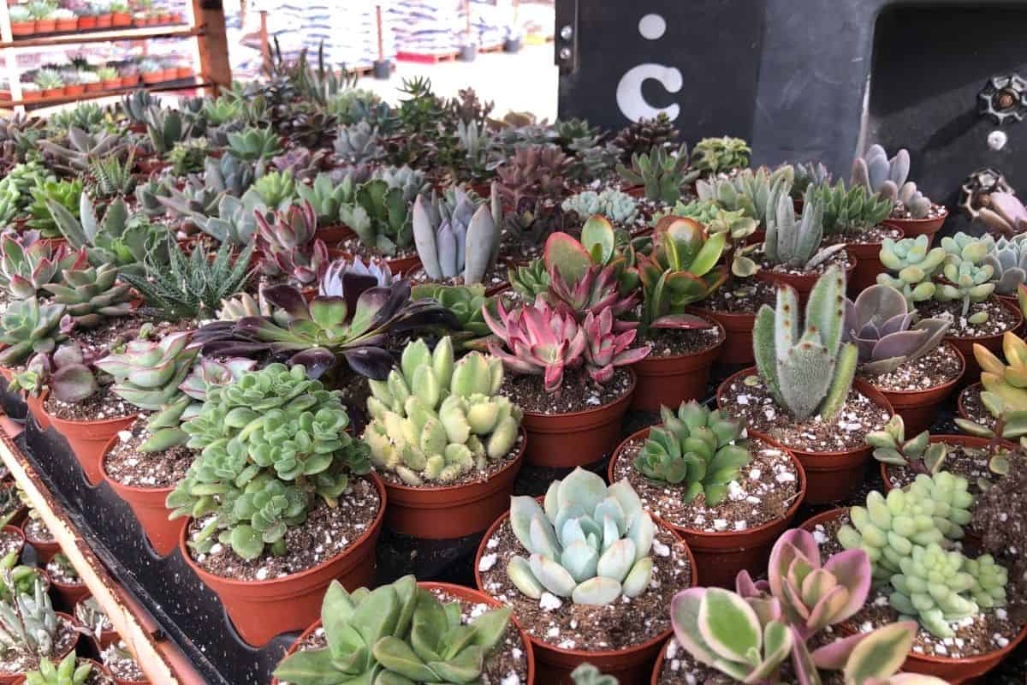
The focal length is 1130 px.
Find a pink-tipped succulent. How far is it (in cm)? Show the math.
Position in the image: (536, 341)
Opposite edges: (482, 314), (581, 362)
Span in pixels = √((581 - 482)² + (362 - 314)²) = 110 px
Actual span ≈ 6.0 cm
Depth = focal length · actual span / span in pixels = 1130 · 6.0 / 110 = 61.6 cm
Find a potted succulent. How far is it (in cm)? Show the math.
Position in the image: (276, 499)
Opposite edges: (272, 364), (278, 633)
Span in pixels = √((278 - 272)² + (633 - 364)²) = 269 px
Actual span ≈ 12.5 cm
Depth = focal length · actual span / span in pixels = 1130 · 12.5 / 269 = 52.5 cm
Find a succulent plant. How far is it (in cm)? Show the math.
Position in the image: (329, 328)
Opposite edges: (206, 338), (453, 318)
Span in pixels = √((453 - 206)² + (338 - 318)²) = 248 px
Actual span ≈ 13.5 cm
Depth = focal length · actual span / span in pixels = 1130 · 13.5 / 248 = 61.5 cm
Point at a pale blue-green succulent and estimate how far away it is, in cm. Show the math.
Position in the image: (582, 541)
Opposite edges: (520, 542), (652, 539)
Span in pixels = √((652 - 520)² + (542 - 539)²) = 132 px
Actual span ≈ 5.7 cm
Depth = focal length · actual span / span in pixels = 1130 · 5.7 / 132 = 48.8 cm
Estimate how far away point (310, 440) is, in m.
0.519
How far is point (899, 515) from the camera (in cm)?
48.1
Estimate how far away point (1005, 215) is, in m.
0.813
